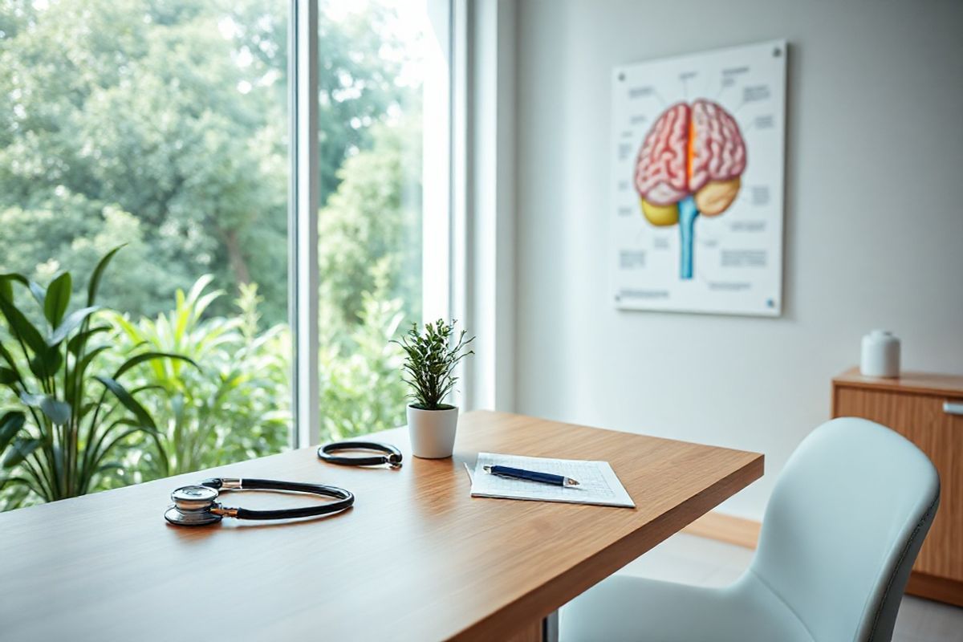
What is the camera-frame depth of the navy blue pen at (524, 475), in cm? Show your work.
Opposite edges: (482, 468), (578, 484)
Physical size across the line of sight ≈ 16.1 cm
Size in the image = √((578 − 482)² + (484 − 468)²) = 97 px
Focal length ≈ 780 px
Depth = focal length × physical size ÷ size in the image = 780 × 16.1 ÷ 97 = 129.5 cm
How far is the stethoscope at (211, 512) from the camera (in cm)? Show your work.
Opposite edges: (166, 522), (402, 454)
Physical size across the line of sight ≈ 34.9 cm
Size in the image = √((402 − 166)² + (522 − 454)²) = 246 px
Depth = focal length × physical size ÷ size in the image = 780 × 34.9 ÷ 246 = 110.7 cm
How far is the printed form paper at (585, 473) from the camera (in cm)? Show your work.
Opposite edges: (469, 475), (624, 486)
Physical size across the line of sight ≈ 25.2 cm
Size in the image = √((624 − 469)² + (486 − 475)²) = 155 px
Depth = focal length × physical size ÷ size in the image = 780 × 25.2 ÷ 155 = 126.8 cm
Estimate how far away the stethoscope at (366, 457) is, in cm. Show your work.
Opposite edges: (316, 453), (402, 454)
Physical size across the line of sight ≈ 15.7 cm
Size in the image = √((402 − 316)² + (454 − 453)²) = 86 px
Depth = focal length × physical size ÷ size in the image = 780 × 15.7 ÷ 86 = 142.4 cm
